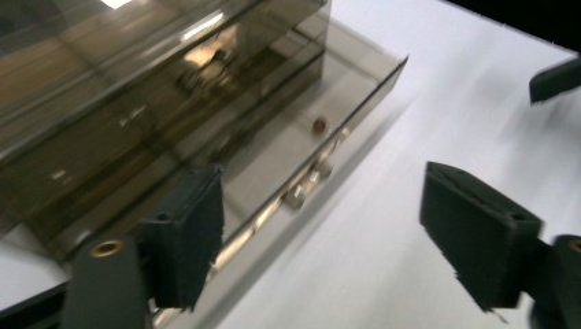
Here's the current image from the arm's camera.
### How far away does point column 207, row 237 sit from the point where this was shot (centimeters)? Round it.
8 centimeters.

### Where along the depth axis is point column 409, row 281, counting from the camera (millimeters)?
185 millimeters.

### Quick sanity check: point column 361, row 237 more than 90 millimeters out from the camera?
Yes.

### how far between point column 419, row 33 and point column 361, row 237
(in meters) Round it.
0.24 meters.

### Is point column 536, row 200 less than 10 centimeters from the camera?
No.

